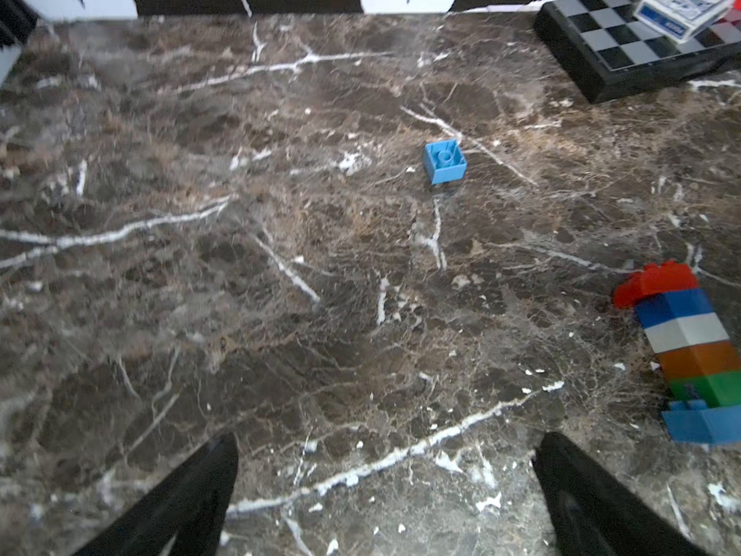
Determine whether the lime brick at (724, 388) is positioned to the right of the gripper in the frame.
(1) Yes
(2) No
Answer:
1
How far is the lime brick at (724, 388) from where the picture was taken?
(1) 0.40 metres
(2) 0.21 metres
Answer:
2
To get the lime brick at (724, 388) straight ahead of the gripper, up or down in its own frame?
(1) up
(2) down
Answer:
2
